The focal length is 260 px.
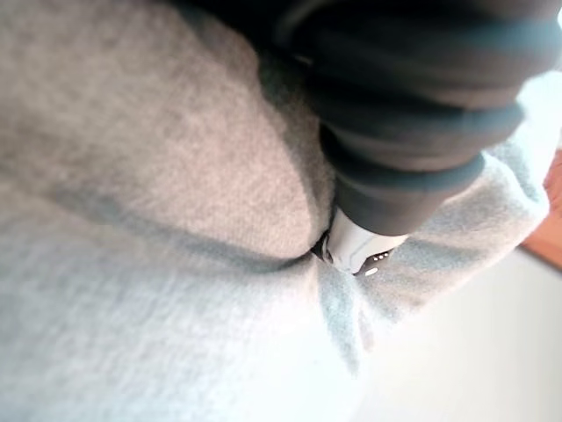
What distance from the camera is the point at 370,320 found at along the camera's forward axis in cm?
11.9

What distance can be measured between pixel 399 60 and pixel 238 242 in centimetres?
5.3

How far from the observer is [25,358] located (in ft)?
0.15

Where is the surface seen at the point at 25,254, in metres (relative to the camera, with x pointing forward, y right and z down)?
(0.047, -0.047, 0.007)

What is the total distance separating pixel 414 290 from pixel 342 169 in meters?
0.08

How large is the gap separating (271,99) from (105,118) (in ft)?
0.11

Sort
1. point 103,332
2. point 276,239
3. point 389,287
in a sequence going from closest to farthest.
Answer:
1. point 103,332
2. point 276,239
3. point 389,287

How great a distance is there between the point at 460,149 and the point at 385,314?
86 mm

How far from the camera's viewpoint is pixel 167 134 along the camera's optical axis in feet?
0.18

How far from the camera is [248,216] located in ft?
0.23

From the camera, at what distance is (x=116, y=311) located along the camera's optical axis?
56 mm

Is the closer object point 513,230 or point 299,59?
point 299,59

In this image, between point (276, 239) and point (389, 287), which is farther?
point (389, 287)

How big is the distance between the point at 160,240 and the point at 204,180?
0.02 metres

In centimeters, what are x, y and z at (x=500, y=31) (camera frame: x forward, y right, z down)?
(4.0, 3.2, -2.8)

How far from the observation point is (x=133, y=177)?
0.178 feet

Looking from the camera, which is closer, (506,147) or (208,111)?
(208,111)

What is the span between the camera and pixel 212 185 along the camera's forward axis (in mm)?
64

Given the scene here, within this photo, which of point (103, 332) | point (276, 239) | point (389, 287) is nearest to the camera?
point (103, 332)

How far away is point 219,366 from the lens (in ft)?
0.24

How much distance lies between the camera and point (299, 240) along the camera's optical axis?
0.258 feet

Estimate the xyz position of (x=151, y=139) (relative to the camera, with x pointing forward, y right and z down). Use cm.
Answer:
(5.3, -2.7, -1.5)

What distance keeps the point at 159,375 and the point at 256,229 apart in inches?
1.61
